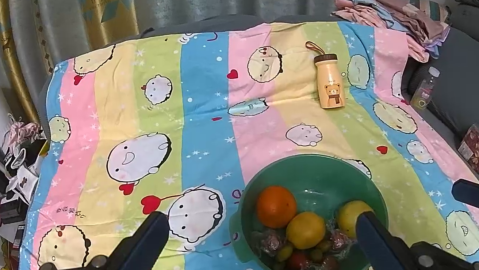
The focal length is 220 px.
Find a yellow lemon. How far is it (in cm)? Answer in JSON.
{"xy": [305, 231], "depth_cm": 29.3}
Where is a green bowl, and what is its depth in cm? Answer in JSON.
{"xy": [322, 183], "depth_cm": 37.1}
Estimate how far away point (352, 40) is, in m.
0.587
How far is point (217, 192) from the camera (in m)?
0.390
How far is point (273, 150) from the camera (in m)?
0.455
